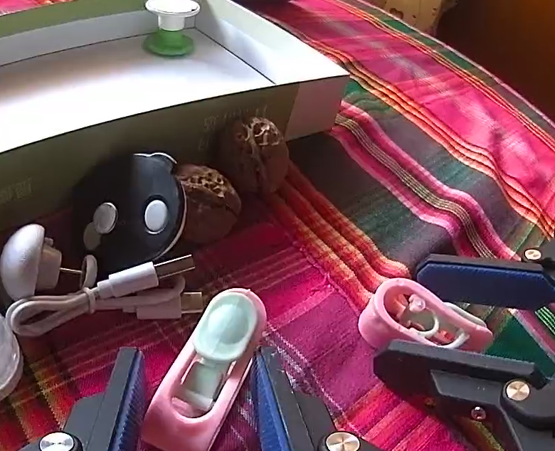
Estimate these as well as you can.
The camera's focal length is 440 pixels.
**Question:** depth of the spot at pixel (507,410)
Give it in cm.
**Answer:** 9.8

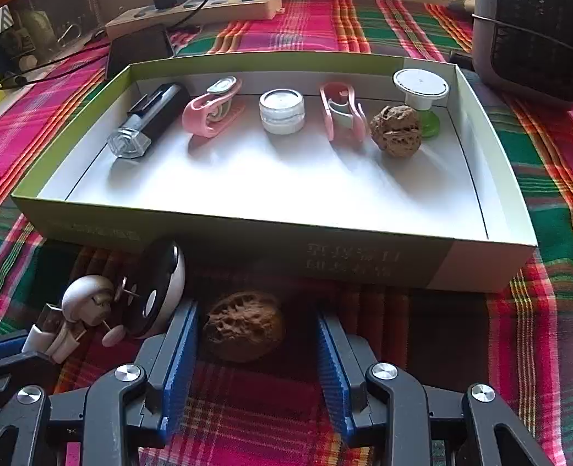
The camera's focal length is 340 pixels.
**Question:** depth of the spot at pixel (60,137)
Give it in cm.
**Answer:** 16.4

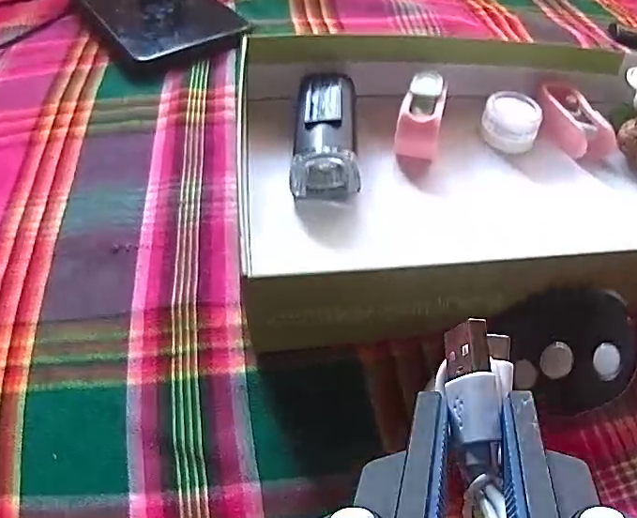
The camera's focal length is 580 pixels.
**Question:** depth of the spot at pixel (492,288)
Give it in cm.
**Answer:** 17.0

